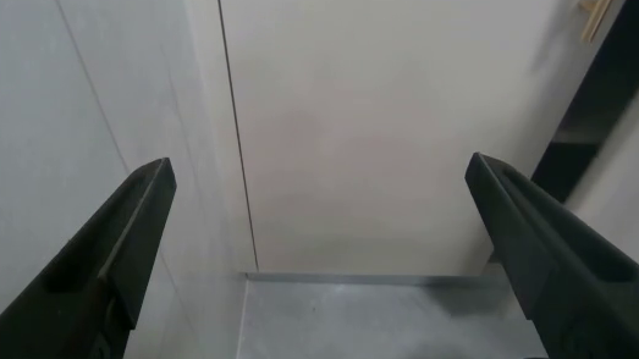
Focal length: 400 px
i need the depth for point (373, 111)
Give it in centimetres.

Roughly 46.2 cm

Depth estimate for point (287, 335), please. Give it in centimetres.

Roughly 74.1 cm

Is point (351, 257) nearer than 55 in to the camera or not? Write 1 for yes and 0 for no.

1

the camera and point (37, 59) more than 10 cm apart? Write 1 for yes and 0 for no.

1

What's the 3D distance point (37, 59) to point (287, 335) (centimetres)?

Roughly 65.6 cm

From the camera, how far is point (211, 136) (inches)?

Roughly 18.4 in

